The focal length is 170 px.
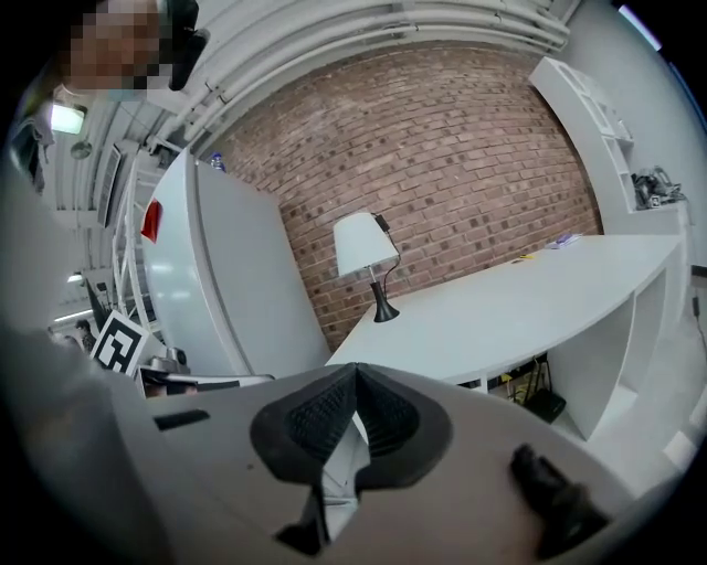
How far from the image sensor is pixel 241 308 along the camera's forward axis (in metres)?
0.46

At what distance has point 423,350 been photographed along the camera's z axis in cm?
32.3

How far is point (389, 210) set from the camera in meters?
0.82

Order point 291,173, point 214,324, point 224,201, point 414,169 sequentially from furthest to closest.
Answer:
point 291,173 > point 414,169 > point 224,201 > point 214,324

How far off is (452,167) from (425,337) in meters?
0.90

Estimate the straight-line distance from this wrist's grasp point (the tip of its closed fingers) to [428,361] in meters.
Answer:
0.24

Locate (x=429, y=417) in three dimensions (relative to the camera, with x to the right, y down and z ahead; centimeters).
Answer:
(2.6, 5.0, 4.8)

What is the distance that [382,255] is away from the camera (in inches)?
19.33

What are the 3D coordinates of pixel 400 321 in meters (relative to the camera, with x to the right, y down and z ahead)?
(0.139, 0.134, 0.522)

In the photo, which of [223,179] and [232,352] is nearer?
[232,352]

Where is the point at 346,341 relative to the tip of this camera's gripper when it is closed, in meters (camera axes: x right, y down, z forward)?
(-0.029, 0.143, 0.406)

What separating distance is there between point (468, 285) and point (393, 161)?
73.2cm

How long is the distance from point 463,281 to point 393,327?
424 mm

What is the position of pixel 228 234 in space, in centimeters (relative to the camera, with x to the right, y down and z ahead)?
(-44.6, -15.8, 48.2)

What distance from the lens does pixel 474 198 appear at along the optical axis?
72.7 cm

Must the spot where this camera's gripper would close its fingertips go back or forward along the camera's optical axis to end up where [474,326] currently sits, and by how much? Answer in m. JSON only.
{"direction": "forward", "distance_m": 0.219}

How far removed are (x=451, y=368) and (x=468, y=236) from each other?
0.77 m

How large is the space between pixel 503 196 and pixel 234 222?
4.238 ft

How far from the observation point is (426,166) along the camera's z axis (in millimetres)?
753

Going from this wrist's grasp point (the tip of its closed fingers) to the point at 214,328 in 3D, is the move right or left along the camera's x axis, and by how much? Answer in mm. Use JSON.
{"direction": "left", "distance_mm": 366}

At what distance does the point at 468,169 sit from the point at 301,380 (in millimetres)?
1108

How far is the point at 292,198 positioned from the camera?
0.92 metres

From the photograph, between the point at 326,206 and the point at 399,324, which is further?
the point at 326,206

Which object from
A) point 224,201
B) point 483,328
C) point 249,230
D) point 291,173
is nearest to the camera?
point 483,328

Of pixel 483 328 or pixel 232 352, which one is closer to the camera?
pixel 483 328

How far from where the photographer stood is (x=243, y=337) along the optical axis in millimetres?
432

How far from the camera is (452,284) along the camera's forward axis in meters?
0.70
